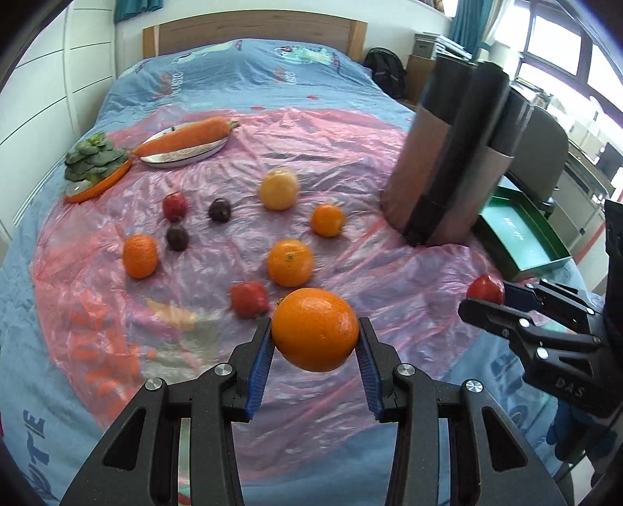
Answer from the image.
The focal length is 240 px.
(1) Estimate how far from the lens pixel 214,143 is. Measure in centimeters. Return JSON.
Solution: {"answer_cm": 37.5}
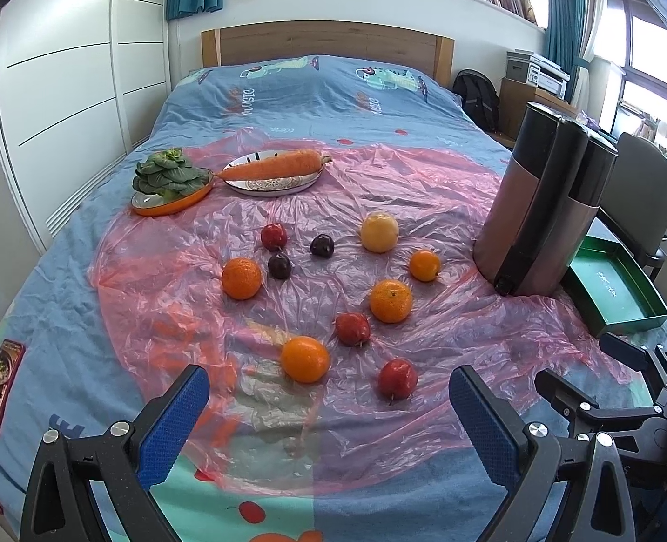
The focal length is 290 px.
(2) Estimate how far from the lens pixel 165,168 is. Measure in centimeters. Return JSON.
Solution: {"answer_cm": 41.2}
